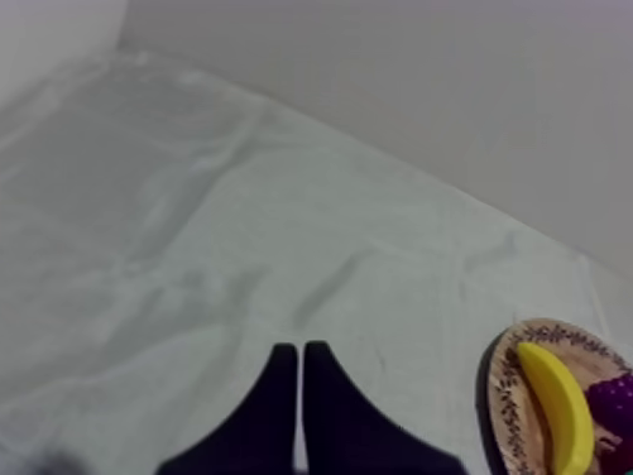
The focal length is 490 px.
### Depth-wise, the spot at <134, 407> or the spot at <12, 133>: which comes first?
the spot at <134, 407>

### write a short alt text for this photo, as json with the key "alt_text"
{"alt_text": "a robot gripper above a pale cloth-covered surface, with a round patterned container of fruit at the right edge"}

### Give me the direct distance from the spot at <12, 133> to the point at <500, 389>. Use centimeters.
about 54.5 centimeters

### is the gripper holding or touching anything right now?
no, it doesn't look like the gripper is holding anything.

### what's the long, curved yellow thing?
a banana

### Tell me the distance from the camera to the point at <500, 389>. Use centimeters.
about 39.3 centimeters

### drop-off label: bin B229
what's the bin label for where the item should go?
it should go to bin B229.

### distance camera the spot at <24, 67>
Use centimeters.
about 47.9 centimeters

